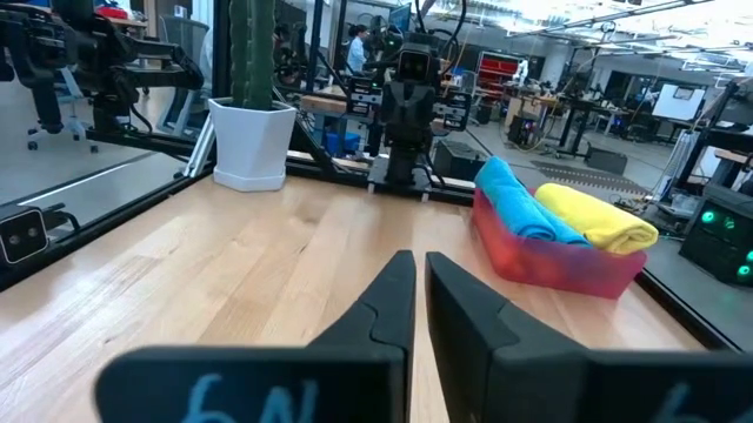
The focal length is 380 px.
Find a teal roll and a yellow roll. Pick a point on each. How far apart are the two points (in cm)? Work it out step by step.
Teal roll: at (525, 202), depth ≈ 53.3 cm
Yellow roll: at (602, 220), depth ≈ 53.5 cm
Gap in the image plane ≈ 11.4 cm
Depth gap = 53.5 - 53.3 = 0.2 cm
Straight-line distance = sqrt(gap in the image plane^2 + depth gap^2) = sqrt(11.4^2 + 0.2^2) = 11.4 cm
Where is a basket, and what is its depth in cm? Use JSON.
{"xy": [553, 269], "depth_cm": 49.7}
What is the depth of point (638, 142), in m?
4.817
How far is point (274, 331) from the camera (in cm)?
34.6
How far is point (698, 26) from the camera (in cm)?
419.5
